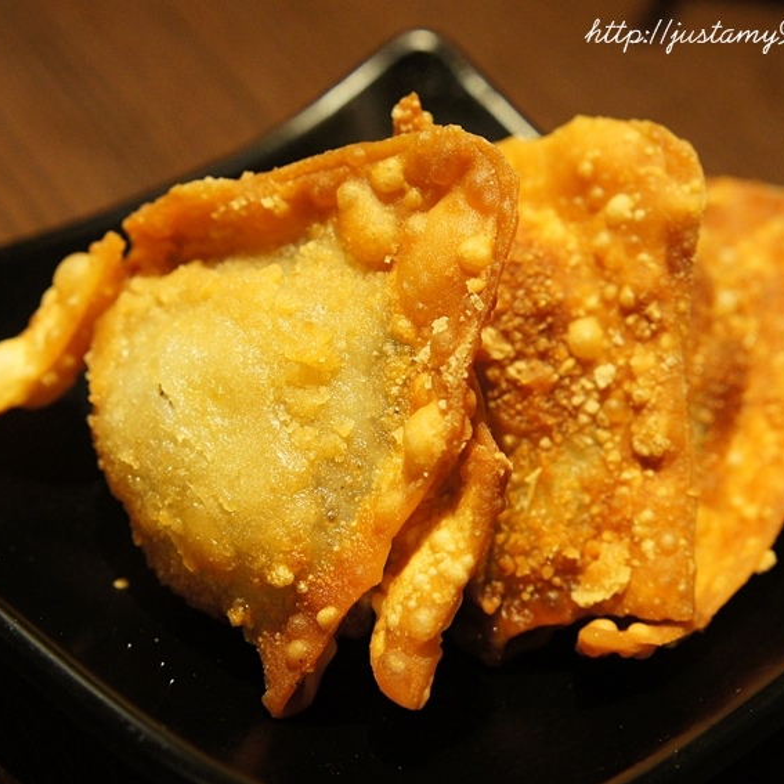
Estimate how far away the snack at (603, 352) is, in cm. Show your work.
Edges: (586, 115), (573, 622)
Physical size ~ 7.7 cm
Size in pixels = sqrt((586 - 573)**2 + (622 - 115)**2) = 507 px
Focal length ~ 1970 px
Depth = focal length * physical size / size in pixels = 1970 * 7.7 / 507 = 29.9 cm
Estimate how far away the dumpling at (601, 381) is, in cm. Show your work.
Edges: (591, 118), (578, 621)
Physical size ~ 7.6 cm
Size in pixels = sqrt((591 - 578)**2 + (621 - 118)**2) = 503 px
Depth = focal length * physical size / size in pixels = 1970 * 7.6 / 503 = 29.8 cm
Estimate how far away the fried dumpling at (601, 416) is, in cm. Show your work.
Edges: (584, 115), (570, 624)
Physical size ~ 7.7 cm
Size in pixels = sqrt((584 - 570)**2 + (624 - 115)**2) = 509 px
Depth = focal length * physical size / size in pixels = 1970 * 7.7 / 509 = 29.8 cm
